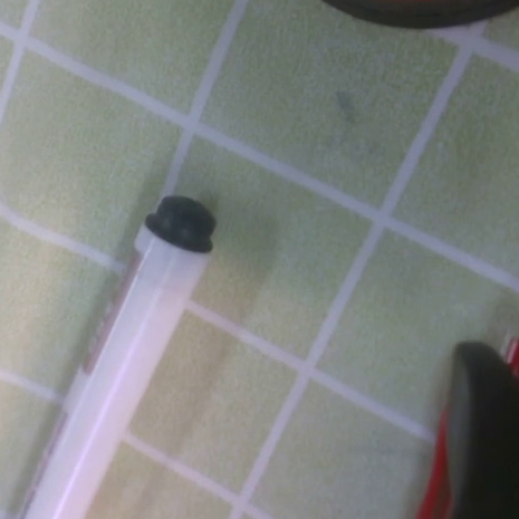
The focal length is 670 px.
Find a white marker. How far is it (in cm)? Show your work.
Pixel: (118, 353)
Opposite edges: (93, 352), (151, 376)
Size in the image = sqrt((151 - 93)**2 + (376 - 352)**2) = 63 px
Physical size ~ 1.5 cm
Depth = focal length * physical size / size in the image = 670 * 1.5 / 63 = 16.0 cm
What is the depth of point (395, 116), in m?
0.146
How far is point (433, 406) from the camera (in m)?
0.155
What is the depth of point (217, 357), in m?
0.165
